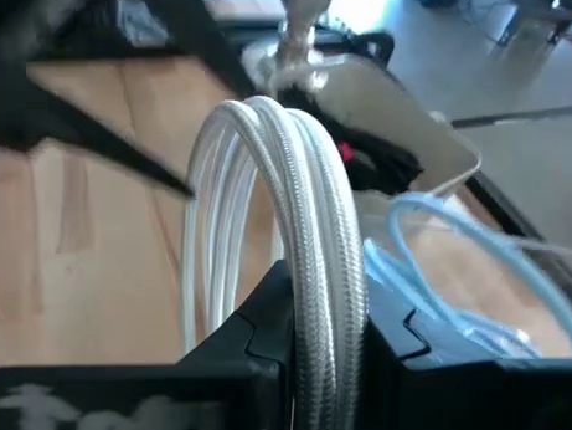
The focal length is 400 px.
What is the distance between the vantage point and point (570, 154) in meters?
2.24

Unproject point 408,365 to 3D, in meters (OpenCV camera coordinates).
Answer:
(0.018, 0.022, 0.060)

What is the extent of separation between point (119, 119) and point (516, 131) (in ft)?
7.90

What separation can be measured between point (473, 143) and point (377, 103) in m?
1.92

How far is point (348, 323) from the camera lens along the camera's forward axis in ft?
0.24

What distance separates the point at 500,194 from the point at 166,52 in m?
0.45

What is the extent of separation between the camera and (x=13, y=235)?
0.33m

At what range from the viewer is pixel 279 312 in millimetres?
75

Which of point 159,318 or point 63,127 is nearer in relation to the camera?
point 63,127

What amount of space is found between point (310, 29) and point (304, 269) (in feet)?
1.48

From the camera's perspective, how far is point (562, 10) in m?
2.95

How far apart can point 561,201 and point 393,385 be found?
2.31m

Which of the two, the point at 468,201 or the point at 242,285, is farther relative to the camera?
the point at 468,201

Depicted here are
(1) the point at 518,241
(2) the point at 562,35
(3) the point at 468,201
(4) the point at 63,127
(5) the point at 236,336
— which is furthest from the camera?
(2) the point at 562,35

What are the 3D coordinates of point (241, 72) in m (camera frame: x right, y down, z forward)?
(-0.015, -0.048, 0.135)

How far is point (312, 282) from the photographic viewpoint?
74 millimetres

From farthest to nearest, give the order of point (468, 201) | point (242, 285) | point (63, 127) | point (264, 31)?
point (264, 31) > point (468, 201) > point (242, 285) > point (63, 127)

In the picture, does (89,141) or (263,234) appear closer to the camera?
(89,141)

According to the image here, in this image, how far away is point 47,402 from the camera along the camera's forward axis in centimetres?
3.5

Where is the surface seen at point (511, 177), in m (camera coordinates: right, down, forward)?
(1.124, -0.189, 2.009)

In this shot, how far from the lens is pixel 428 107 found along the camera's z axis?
7.504ft

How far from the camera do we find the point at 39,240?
1.078 feet

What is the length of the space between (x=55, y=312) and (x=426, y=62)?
277.4 cm
